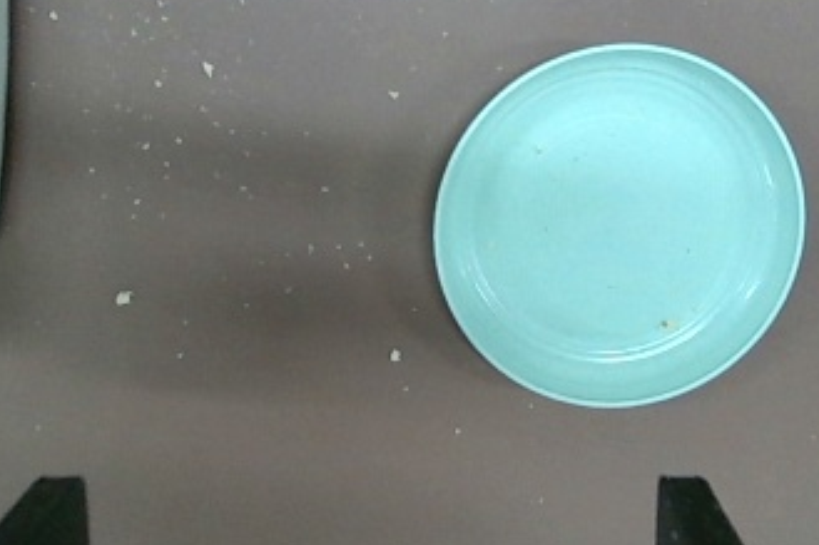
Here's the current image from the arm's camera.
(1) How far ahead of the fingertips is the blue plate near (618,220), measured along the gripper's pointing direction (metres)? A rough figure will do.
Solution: Along the gripper's pointing direction, the blue plate near (618,220) lies ahead of the fingertips by 0.36 m.
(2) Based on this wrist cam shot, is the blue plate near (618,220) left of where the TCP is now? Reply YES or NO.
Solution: NO
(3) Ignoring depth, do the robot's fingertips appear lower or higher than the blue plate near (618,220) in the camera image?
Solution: The robot's fingertips are lower in the camera image.
